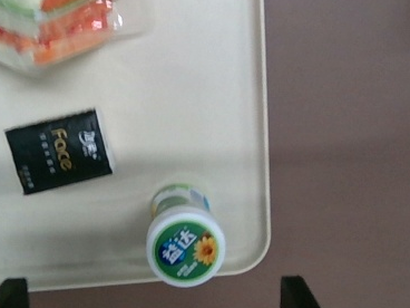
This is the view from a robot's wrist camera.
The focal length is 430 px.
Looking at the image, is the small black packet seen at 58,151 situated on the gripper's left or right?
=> Left
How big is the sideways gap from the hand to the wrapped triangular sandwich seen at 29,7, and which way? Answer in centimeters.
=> Left 8.0 cm
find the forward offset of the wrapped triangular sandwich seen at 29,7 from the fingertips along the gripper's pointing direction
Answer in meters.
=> 0.106 m
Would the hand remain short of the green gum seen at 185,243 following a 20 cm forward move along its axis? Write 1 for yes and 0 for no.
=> 0
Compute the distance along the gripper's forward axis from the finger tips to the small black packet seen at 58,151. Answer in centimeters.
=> 18.0 cm
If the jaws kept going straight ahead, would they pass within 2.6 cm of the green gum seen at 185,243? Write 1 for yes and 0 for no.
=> 0
